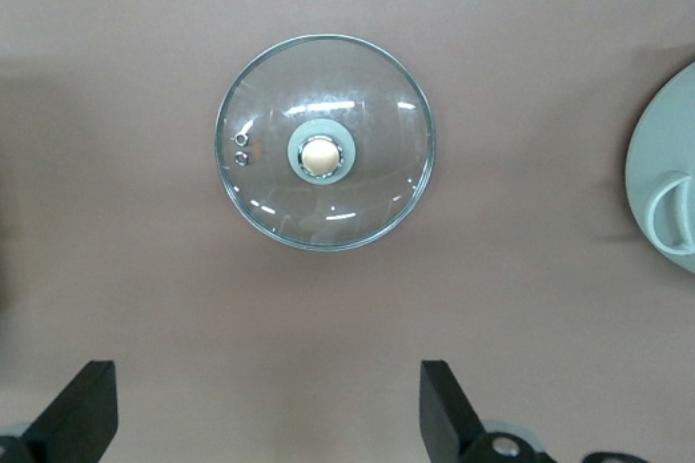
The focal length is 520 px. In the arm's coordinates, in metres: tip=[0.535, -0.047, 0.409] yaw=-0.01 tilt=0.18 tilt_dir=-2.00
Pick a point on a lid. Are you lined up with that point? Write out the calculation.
Lid: pixel (326, 128)
Where the gripper would land: (318, 146)
Gap right in the image: about 0.008 m
Gap up in the image: about 0.015 m
Image right, in the arm's axes = (cos(yaw), sin(yaw)) = (cos(-0.01), sin(-0.01)) = (1.000, -0.010)
Image up, in the arm's axes = (-sin(yaw), cos(yaw)) = (0.010, 1.000)
Move = gap right * image right + gap up * image up = 0.008 * (1.000, -0.010) + 0.015 * (0.010, 1.000) = (0.008, 0.015) m
Target = tip + move = (0.535, -0.047) + (0.008, 0.015) = (0.543, -0.032) m
Distance to move = sqrt(0.008^2 + 0.015^2) = 0.017 m
Lined up (within 0.02 m)? 0.017 < 0.02, so yes
